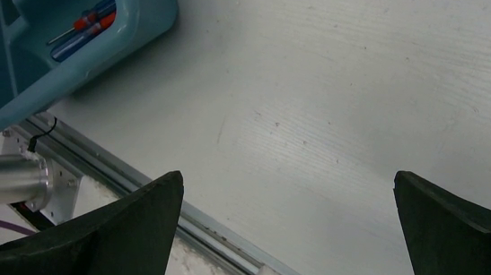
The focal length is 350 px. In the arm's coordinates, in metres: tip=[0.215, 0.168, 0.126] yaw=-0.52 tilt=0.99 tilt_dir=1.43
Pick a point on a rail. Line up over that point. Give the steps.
Rail: pixel (231, 242)
Spot straight below the gripper: (378, 162)
Error right in the image ≈ -0.146 m
Error up in the image ≈ -0.080 m
Image right, in the arm's axes = (cos(yaw), sin(yaw)) = (cos(-0.52), sin(-0.52)) = (0.868, -0.497)
Image up, in the arm's axes = (-sin(yaw), cos(yaw)) = (0.497, 0.868)
Move = error right * image right + error up * image up = -0.146 * (0.868, -0.497) + (-0.080) * (0.497, 0.868) = (-0.166, 0.003) m
Target = tip + move = (0.215, 0.168) + (-0.166, 0.003) = (0.049, 0.171) m
Length of the move = sqrt((-0.166)^2 + 0.003^2) = 0.166 m
Already lined up (within 0.02 m)? 0.166 >= 0.02, so no
